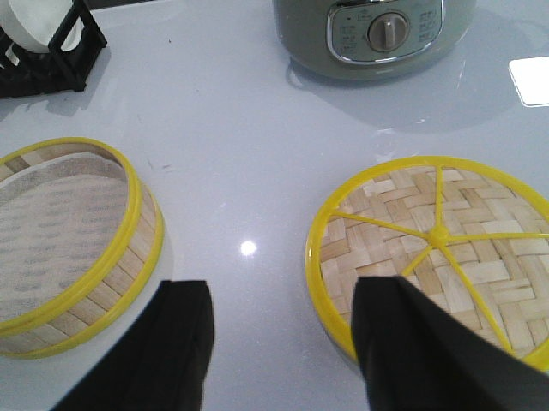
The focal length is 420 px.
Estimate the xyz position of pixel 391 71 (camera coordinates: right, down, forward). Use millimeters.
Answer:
(137, -142, 486)

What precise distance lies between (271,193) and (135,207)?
0.463 ft

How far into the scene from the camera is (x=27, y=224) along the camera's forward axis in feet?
1.469

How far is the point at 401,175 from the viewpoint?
40.9 cm

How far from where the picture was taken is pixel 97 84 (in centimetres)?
63.2

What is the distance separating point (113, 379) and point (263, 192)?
15.17 inches

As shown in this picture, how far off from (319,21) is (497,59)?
0.229 metres

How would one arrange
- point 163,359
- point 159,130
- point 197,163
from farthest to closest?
point 159,130 → point 197,163 → point 163,359

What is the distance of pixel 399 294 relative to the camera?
0.101 meters

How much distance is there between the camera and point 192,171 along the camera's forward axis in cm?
49.4

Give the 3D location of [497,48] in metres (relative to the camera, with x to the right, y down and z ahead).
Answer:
(0.278, -0.182, 0.525)

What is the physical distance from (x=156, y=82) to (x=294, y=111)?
8.67 inches

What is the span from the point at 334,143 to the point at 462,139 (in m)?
0.134

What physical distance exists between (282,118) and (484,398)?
473mm

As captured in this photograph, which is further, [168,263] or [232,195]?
[232,195]

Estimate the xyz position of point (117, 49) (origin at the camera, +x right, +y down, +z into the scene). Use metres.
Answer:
(-0.248, -0.235, 0.681)

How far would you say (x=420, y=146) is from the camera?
0.456 m

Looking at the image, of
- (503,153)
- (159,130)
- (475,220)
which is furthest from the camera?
(159,130)

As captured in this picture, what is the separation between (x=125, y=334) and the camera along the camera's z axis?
0.088 meters

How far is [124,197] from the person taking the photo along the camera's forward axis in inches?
17.32

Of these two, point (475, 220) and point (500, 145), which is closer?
point (475, 220)

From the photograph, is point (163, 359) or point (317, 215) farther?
point (317, 215)

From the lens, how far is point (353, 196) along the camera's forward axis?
0.407m
